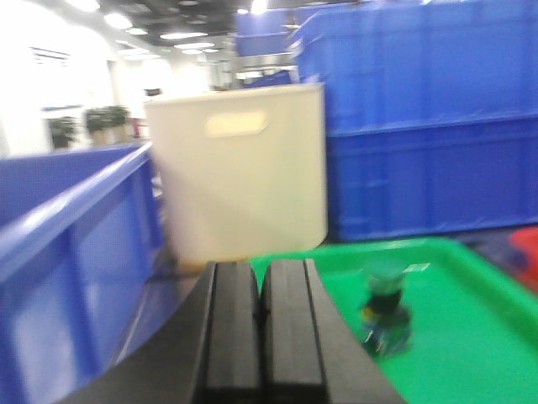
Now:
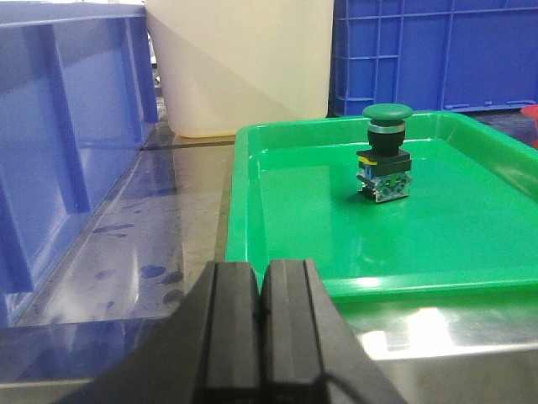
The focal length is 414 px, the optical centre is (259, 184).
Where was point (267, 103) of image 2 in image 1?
[268, 230]
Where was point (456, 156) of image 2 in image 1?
[454, 289]
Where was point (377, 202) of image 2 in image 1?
[384, 352]
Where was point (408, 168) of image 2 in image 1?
[410, 320]
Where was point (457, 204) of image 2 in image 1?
[461, 356]
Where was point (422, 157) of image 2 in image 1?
[421, 290]
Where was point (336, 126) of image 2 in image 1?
[336, 260]
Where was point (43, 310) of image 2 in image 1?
out of view
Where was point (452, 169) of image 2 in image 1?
[451, 307]
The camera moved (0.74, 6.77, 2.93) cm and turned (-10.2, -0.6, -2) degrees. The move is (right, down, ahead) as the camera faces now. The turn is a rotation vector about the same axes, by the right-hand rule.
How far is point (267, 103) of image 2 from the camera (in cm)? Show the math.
Same point in image 1: (268, 230)
Lens distortion: small
Without the rotation = (268, 230) rotated by (10.2, 0.6, 2) degrees = (272, 156)
Parallax in y = 156 − 103 = 53 px
Pixels from centre = 156 − 184 = -28 px
Depth = (focal length × move down − pixels from centre × move ahead) / parallax = (414 × 6.77 − (-28) × 2.93) / 53 = (2802.78 − (-82.04)) / 53 = 2884.82 / 53 = 54.4 cm
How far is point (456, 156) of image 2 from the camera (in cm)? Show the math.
Same point in image 1: (454, 289)
Lens distortion: small
Without the rotation = (454, 289) rotated by (10.2, 0.6, 2) degrees = (451, 220)
Parallax in y = 220 − 156 = 64 px
Pixels from centre = 220 − 184 = 36 px
Depth = (focal length × move down − pixels from centre × move ahead) / parallax = (414 × 6.77 − 36 × 2.93) / 64 = (2802.78 − 105.48) / 64 = 2697.3 / 64 = 42.1 cm
